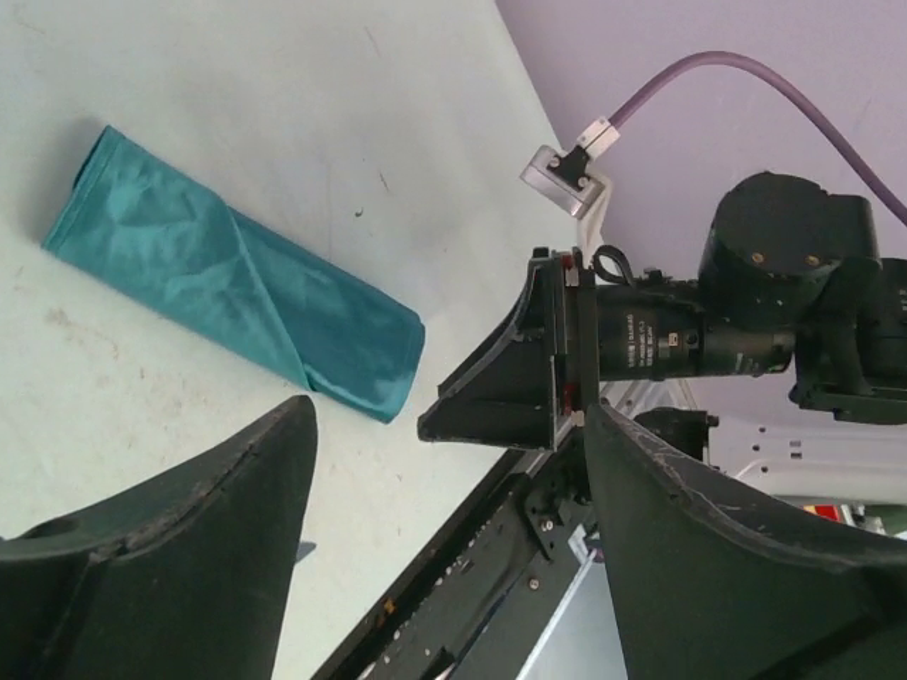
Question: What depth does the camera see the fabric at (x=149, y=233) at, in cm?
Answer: 35.4 cm

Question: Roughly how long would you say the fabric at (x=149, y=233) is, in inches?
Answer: 9.9 in

